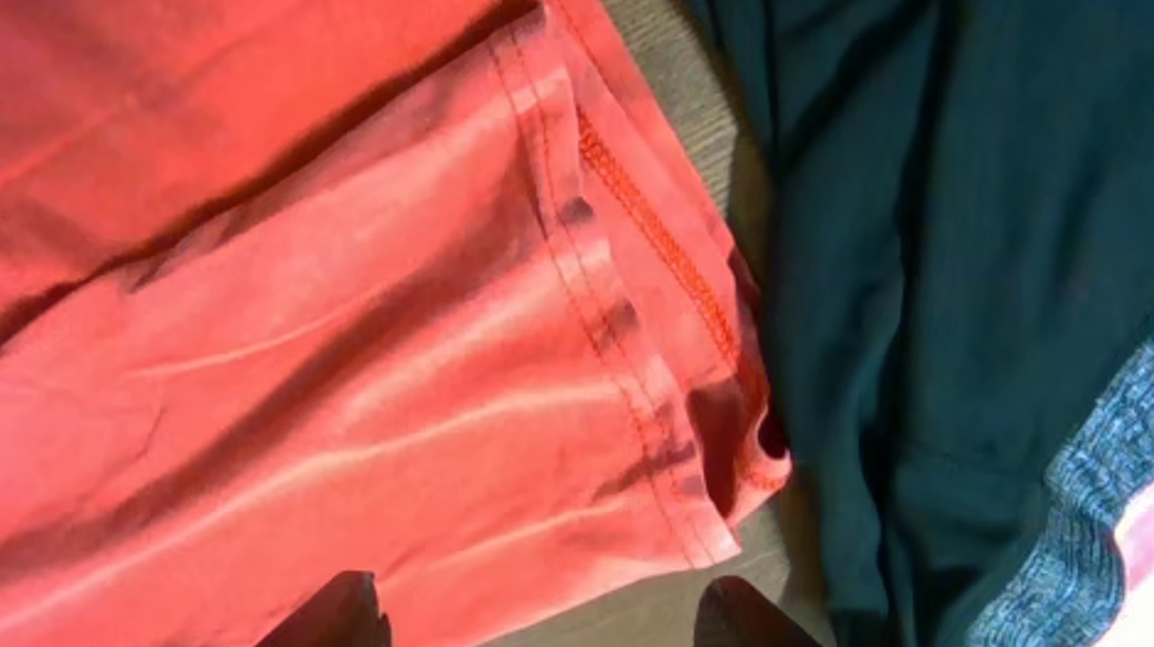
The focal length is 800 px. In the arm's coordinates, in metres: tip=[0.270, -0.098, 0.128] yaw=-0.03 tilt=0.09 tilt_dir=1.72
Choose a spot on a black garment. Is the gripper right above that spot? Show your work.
Black garment: pixel (1027, 52)
Going straight down, the gripper lands at: (547, 284)
Gap right in the picture ≈ 0.108 m
Gap up in the picture ≈ 0.063 m
Picture right, in the arm's axes = (cos(yaw), sin(yaw)) = (cos(-0.03), sin(-0.03)) = (1.000, -0.030)
Picture up, in the arm's axes = (-sin(yaw), cos(yaw)) = (0.030, 1.000)
Move = gap right × picture right + gap up × picture up = 0.108 × (1.000, -0.030) + 0.063 × (0.030, 1.000) = (0.110, 0.060) m
New position = tip + move = (0.270, -0.098) + (0.110, 0.060) = (0.380, -0.038) m
Length of the move = √(0.110² + 0.060²) = 0.125 m
Lined up (within 0.02 m)? 0.125 ≥ 0.02, so no
